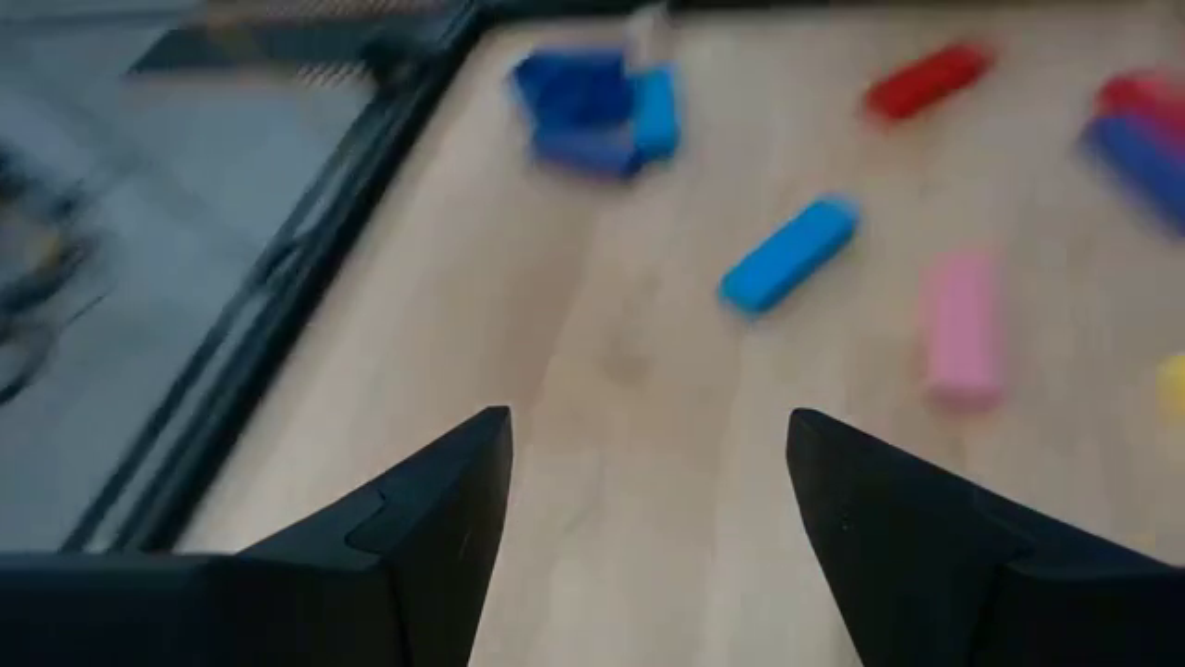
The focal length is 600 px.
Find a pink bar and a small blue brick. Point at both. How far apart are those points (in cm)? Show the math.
Pink bar: at (960, 284), depth ~ 27.0 cm
Small blue brick: at (804, 243), depth ~ 29.8 cm
Offset across the image ~ 6.5 cm
Depth offset = 29.8 - 27.0 = 2.8 cm
Total distance = sqrt(offset across the image**2 + depth offset**2) = sqrt(6.5**2 + 2.8**2) = 7.1 cm
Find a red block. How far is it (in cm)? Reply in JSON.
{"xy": [948, 71], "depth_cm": 35.1}
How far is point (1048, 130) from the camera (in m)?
0.326
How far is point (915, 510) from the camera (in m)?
0.071
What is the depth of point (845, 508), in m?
0.087
